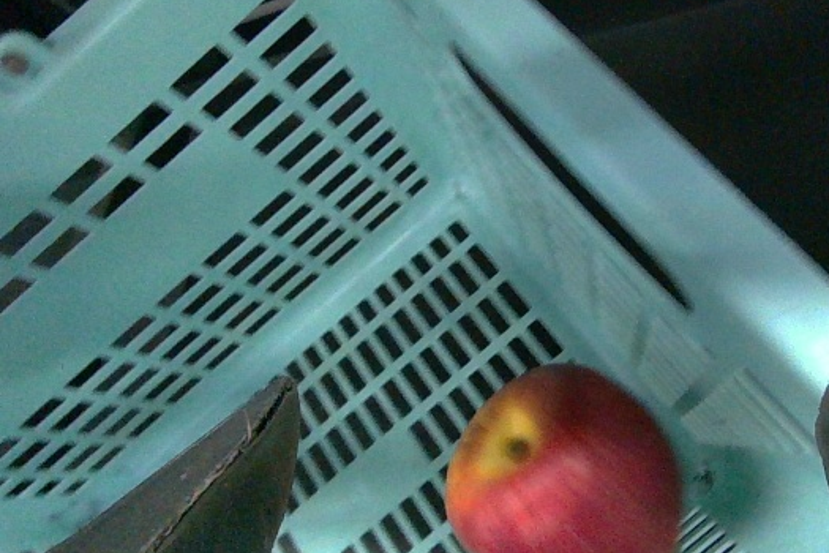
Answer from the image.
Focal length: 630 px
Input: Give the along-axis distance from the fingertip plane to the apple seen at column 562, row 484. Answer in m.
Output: It's 0.058 meters.
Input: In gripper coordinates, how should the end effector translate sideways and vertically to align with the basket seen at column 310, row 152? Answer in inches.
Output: The gripper should go 3.8 inches left and 1.1 inches down.
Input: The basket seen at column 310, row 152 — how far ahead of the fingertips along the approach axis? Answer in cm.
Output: Around 19.5 centimeters to go.
